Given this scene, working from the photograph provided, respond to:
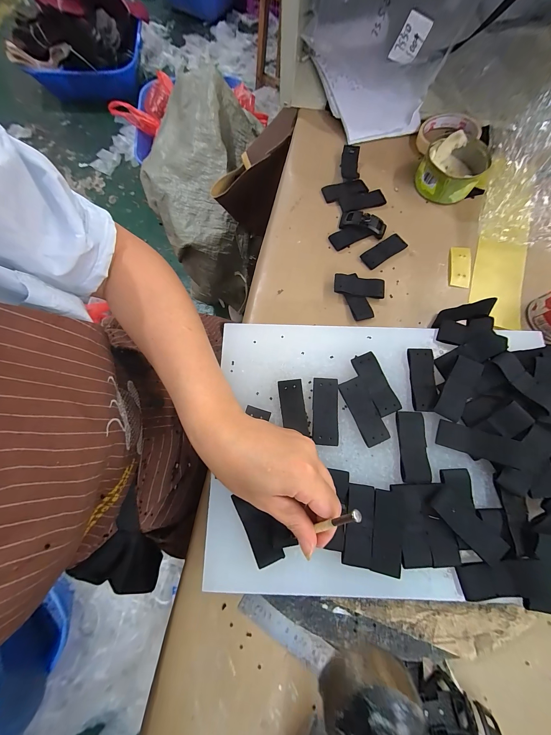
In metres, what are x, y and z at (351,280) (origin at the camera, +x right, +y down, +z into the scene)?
(0.100, -0.114, 0.334)

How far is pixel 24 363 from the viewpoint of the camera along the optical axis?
17.0 cm

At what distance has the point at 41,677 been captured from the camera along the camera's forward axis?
2.046ft

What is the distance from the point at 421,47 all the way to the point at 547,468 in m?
0.649

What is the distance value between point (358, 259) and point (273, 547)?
355 mm

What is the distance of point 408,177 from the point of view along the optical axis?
0.399 metres

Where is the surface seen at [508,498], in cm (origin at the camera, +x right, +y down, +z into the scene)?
(21.4, 12.1, 23.4)

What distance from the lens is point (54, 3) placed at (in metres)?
1.389

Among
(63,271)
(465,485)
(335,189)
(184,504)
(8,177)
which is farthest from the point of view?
(335,189)

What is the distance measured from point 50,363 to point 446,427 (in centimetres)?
34.8

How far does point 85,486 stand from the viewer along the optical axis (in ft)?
0.642

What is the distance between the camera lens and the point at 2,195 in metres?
0.157

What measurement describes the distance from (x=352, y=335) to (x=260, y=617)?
297 mm

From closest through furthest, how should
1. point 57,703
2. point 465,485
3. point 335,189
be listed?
1. point 465,485
2. point 335,189
3. point 57,703

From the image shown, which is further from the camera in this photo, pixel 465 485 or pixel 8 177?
pixel 465 485

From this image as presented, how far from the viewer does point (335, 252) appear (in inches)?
14.09

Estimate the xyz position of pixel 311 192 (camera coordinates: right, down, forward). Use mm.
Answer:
(55, -267, 389)

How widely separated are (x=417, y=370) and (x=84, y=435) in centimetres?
31.1

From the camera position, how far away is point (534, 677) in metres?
0.238

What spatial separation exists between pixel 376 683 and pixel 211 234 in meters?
0.886

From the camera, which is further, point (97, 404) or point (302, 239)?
point (302, 239)

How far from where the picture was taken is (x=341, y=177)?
39.5cm
